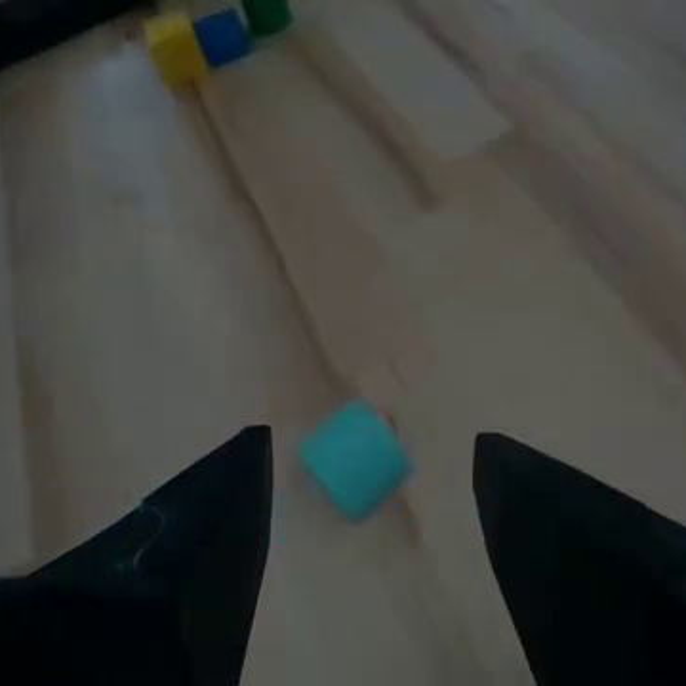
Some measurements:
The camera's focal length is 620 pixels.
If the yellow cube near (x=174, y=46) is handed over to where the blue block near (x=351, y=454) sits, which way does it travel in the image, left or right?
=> right
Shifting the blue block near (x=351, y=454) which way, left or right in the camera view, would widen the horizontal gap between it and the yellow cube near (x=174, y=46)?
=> right
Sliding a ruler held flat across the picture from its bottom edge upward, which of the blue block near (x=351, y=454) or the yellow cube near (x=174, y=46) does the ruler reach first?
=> the blue block
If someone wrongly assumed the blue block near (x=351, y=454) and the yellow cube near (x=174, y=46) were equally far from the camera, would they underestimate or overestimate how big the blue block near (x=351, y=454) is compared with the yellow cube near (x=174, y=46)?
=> overestimate
